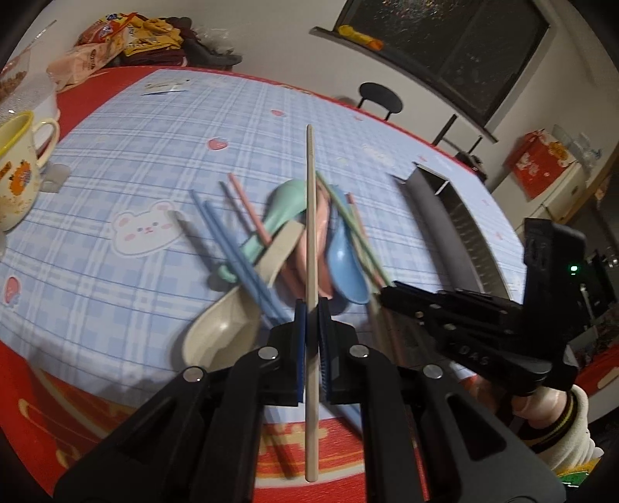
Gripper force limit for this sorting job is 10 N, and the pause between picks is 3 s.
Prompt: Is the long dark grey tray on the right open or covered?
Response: Open on top

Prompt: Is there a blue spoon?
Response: Yes, there is.

Prompt: Say how much deeper point (202, 195) sits than point (296, 394). In mm, please.
Response: 130 mm.

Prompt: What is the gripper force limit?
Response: The gripper force limit is 10 N.

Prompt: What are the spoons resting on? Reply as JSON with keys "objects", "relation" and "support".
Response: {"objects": "spoons", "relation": "on", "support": "table"}

